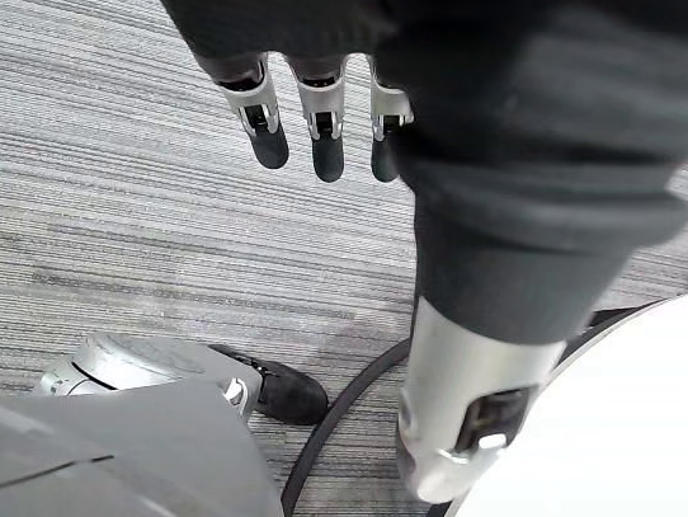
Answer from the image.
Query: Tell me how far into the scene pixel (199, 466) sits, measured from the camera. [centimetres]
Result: 17.7 centimetres.
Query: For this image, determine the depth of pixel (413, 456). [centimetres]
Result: 8.7 centimetres.
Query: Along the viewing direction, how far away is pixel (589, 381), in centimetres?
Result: 24.5 centimetres.
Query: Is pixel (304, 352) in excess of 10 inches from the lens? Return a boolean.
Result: True
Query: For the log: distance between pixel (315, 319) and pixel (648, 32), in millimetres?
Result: 584 millimetres.
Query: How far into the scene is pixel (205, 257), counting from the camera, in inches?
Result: 23.4 inches.
